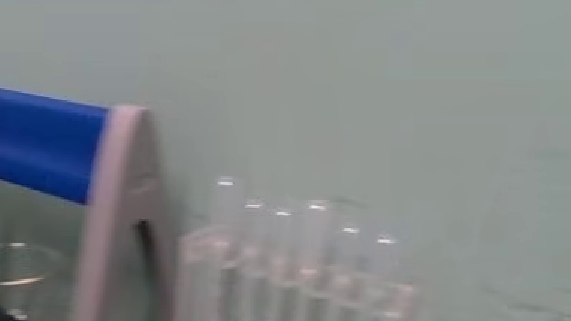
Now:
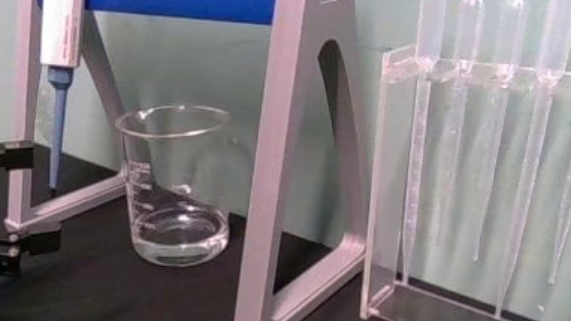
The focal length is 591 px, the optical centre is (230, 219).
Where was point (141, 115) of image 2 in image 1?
out of view
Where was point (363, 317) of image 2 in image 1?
out of view
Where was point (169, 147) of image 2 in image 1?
out of view
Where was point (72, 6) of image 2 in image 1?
out of view
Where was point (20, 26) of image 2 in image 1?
out of view
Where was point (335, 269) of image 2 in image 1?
out of view
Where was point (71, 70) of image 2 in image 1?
out of view
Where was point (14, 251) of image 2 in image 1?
out of view
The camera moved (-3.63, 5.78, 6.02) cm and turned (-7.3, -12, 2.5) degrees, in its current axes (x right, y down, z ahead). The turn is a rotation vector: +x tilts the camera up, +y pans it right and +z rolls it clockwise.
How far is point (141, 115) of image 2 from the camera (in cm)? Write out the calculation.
Same point in image 1: out of view, so can't triangulate
Depth ≈ 51.3 cm
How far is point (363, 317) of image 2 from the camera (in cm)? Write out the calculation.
Same point in image 1: out of view, so can't triangulate
Depth ≈ 42.2 cm
